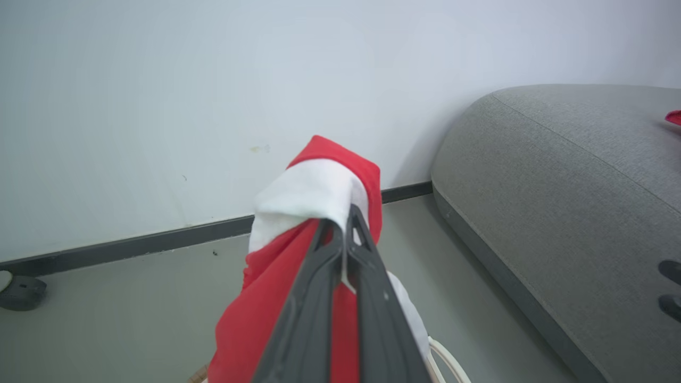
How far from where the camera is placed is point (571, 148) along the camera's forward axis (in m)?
0.346

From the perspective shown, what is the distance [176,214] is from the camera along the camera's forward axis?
46.6 cm

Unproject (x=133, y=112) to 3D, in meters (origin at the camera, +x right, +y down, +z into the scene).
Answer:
(-0.281, -0.123, 0.332)

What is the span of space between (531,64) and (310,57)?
46.5 centimetres

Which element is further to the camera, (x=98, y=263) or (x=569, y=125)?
(x=98, y=263)

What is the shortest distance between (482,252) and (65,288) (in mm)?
766

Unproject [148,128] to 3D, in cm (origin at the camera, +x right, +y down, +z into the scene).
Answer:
(-27.4, -10.6, 35.2)

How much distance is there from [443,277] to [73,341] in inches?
25.95

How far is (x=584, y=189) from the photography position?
32.6 cm

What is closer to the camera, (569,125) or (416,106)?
(569,125)

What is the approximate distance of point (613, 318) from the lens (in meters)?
0.308

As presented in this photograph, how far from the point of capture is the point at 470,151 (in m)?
0.471

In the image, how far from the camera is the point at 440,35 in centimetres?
40.9

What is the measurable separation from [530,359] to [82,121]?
78.6 cm

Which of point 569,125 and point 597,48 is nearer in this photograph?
point 569,125

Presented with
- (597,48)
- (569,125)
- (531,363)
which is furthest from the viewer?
(597,48)

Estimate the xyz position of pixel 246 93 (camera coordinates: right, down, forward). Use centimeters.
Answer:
(-13.9, -16.0, 36.9)

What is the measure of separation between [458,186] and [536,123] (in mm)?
164

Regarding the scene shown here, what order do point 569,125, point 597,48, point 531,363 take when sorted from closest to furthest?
point 569,125
point 531,363
point 597,48

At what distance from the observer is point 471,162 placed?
47.2 centimetres

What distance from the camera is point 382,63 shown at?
40.9 centimetres

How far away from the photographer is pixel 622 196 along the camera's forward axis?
296 millimetres

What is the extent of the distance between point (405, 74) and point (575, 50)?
419mm
